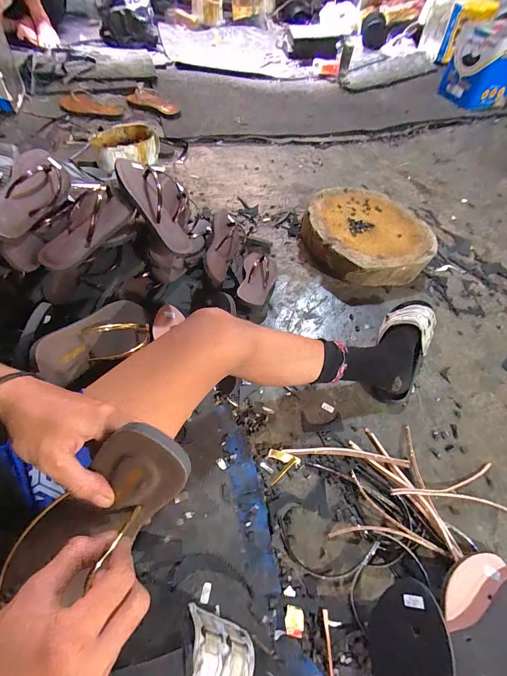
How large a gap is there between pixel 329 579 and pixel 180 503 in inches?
10.10

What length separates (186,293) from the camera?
720 millimetres

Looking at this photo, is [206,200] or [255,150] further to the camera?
[255,150]

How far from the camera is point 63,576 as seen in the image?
0.216 meters

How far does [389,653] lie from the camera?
1.387 feet

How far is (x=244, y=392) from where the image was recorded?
63.0 centimetres

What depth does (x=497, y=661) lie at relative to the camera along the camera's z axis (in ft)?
1.278

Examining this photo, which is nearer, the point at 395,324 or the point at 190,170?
the point at 395,324

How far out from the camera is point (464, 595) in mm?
432

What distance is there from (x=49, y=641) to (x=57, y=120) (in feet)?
4.790

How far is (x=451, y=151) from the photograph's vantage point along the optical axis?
4.199ft

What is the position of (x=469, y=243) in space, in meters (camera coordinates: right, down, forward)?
(0.681, -0.299, 0.967)

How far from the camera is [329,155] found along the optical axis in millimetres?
1224

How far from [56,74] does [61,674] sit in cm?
174.9

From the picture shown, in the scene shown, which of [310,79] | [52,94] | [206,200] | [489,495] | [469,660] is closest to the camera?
[469,660]

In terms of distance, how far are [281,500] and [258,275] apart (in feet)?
1.552

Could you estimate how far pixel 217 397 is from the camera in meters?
0.620

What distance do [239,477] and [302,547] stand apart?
147mm

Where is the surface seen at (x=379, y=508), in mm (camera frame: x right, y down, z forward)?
(212, 288, 517)

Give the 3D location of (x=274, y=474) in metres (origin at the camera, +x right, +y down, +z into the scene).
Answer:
(0.037, 0.245, 0.549)

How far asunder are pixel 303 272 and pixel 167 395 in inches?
21.58

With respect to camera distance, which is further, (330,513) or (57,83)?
(57,83)

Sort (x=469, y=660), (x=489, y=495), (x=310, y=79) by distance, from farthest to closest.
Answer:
1. (x=310, y=79)
2. (x=489, y=495)
3. (x=469, y=660)
